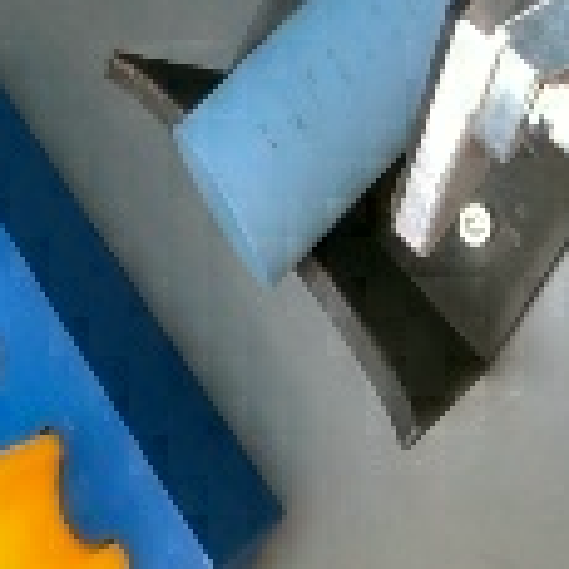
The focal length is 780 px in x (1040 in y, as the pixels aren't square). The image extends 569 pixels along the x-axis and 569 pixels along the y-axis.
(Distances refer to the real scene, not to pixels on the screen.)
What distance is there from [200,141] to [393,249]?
0.087 m

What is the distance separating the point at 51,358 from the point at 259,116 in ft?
0.409

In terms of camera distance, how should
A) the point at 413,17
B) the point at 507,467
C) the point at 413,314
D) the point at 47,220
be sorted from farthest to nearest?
the point at 47,220 → the point at 507,467 → the point at 413,314 → the point at 413,17

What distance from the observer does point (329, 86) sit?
205mm

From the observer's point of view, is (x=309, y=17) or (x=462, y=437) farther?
(x=462, y=437)

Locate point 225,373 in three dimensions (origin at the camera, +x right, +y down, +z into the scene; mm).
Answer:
(-24, 26, 307)

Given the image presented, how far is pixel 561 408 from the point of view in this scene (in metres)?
0.253

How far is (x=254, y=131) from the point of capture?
20.1cm

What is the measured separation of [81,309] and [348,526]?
114mm

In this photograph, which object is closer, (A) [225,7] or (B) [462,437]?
(B) [462,437]

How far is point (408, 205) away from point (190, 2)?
0.627 ft

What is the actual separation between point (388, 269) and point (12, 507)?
0.458 feet

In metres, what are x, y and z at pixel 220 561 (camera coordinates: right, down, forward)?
(-0.022, 0.067, 0.260)

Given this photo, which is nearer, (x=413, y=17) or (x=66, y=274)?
(x=413, y=17)

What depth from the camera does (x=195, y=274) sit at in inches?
12.20

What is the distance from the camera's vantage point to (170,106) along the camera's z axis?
234 millimetres

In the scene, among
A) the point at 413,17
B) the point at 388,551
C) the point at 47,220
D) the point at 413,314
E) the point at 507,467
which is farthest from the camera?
the point at 47,220

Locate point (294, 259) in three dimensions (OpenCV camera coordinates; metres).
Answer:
(0.002, -0.005, 0.210)

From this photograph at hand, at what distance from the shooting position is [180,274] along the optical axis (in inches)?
12.34

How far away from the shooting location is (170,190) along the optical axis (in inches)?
12.30

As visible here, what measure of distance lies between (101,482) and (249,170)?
0.394 ft

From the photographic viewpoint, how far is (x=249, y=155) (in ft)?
0.657

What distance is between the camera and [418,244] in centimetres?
13.8
